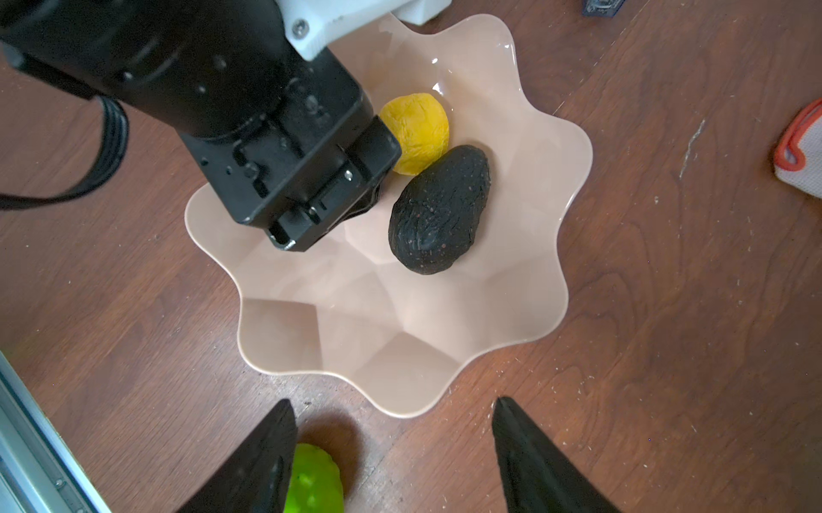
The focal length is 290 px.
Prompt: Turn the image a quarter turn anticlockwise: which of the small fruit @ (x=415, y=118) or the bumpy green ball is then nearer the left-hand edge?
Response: the small fruit

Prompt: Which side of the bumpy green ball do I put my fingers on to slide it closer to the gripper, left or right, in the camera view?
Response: left

